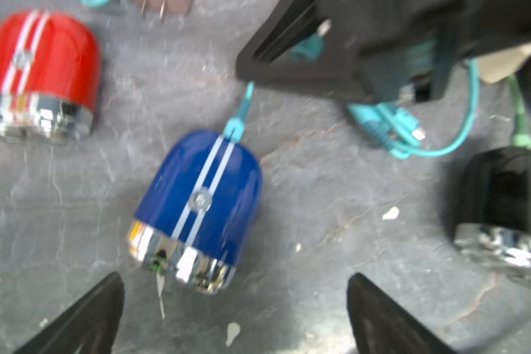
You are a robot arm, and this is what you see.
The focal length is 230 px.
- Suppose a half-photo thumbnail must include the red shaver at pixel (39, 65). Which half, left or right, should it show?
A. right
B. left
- B
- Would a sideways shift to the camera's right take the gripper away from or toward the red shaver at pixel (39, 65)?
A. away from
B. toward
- A
